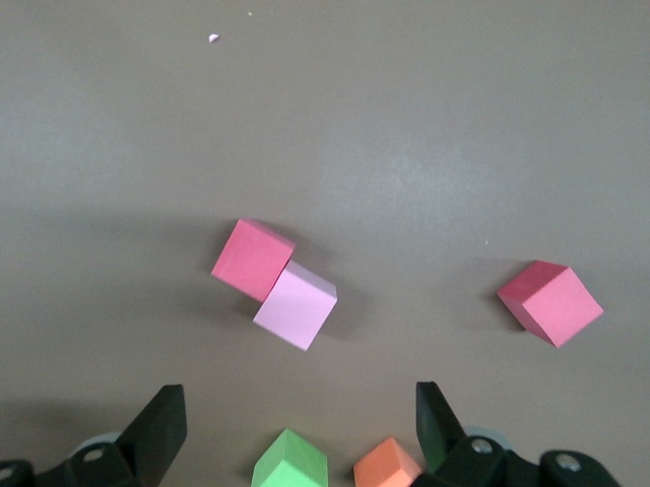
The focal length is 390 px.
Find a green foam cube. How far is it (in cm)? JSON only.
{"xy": [289, 462], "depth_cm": 40.1}
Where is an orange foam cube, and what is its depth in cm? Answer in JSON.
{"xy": [388, 464], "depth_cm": 41.7}
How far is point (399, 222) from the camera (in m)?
0.430
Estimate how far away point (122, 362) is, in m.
0.442
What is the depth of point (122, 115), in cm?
41.5
